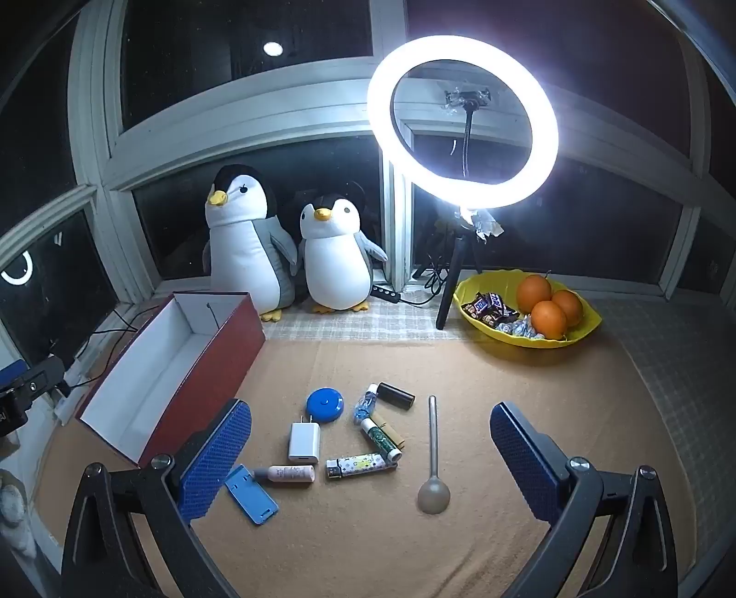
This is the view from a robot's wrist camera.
Q: is the point at [347, 424] behind the point at [583, 164] depth-wise
A: no
Q: Estimate depth: the black cylinder at [396, 396]. [inches] Digits only.
A: 14.7
Q: Given the point at [532, 361] and the point at [343, 327], return the one closer to the camera.
A: point at [532, 361]
